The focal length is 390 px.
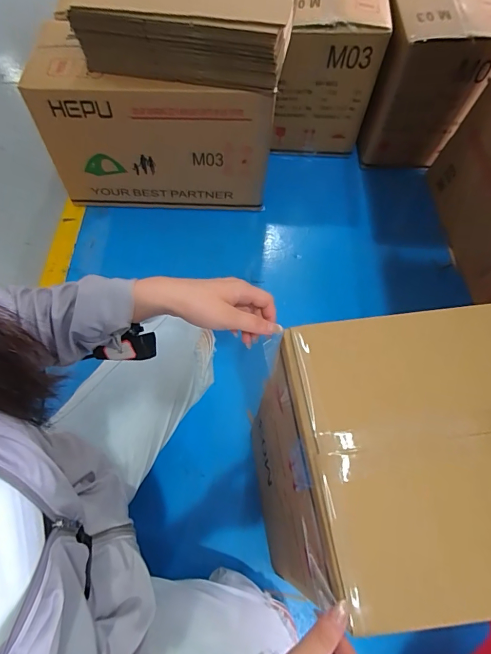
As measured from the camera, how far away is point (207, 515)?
2.637 feet

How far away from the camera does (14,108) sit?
5.013 ft

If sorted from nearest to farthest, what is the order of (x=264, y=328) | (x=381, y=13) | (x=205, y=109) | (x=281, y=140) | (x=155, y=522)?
1. (x=264, y=328)
2. (x=155, y=522)
3. (x=205, y=109)
4. (x=381, y=13)
5. (x=281, y=140)

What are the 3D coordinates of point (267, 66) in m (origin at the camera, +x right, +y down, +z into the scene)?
(0.039, -0.522, 0.785)

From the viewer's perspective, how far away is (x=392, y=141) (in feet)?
3.844

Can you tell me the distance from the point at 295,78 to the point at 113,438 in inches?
40.10

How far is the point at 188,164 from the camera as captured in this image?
1.022 metres

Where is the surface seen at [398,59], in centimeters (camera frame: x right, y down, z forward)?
(37.3, -66.3, 99.9)

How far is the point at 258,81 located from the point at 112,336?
68.7 cm

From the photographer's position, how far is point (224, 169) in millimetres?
1036

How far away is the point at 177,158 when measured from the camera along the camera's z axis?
1.005 metres

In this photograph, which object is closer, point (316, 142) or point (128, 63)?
point (128, 63)

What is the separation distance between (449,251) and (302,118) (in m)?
0.566

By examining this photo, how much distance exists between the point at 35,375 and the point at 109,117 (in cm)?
83.0

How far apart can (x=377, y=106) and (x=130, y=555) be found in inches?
47.35

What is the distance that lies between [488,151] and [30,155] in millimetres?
1700

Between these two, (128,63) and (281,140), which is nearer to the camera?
(128,63)

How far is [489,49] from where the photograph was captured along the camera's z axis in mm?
955

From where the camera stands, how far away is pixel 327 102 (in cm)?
111.9

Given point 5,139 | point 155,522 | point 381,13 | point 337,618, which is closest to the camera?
point 337,618

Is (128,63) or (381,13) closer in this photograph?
(128,63)

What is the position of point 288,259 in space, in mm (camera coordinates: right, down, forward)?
(118, -197, 1156)

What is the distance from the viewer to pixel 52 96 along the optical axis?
33.47 inches
